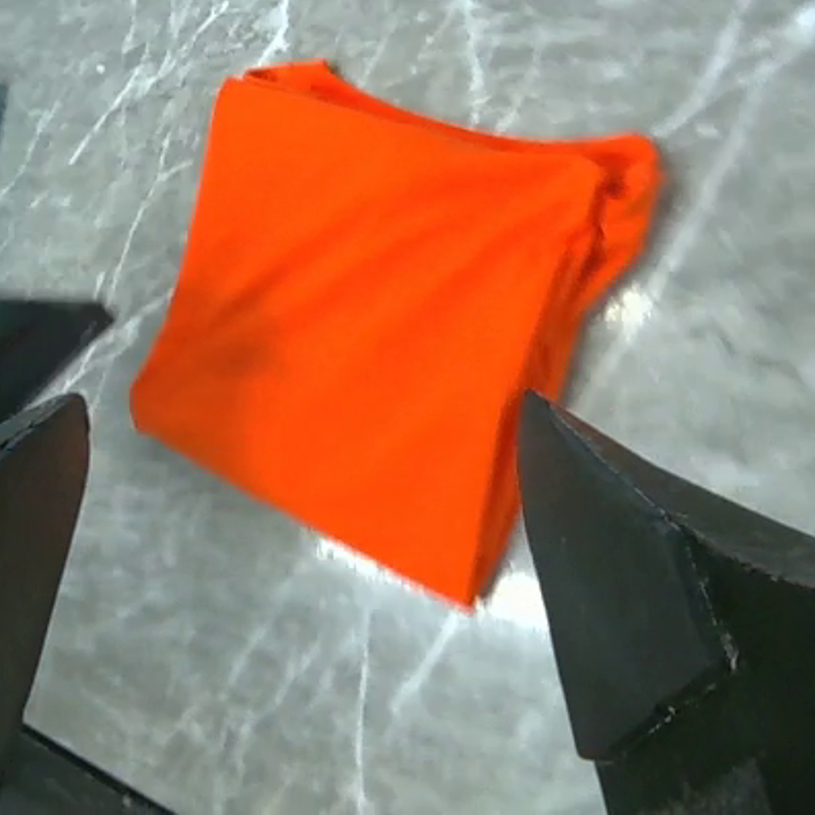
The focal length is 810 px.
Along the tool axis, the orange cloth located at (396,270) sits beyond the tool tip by 18 centimetres.
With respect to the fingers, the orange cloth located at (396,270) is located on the right.
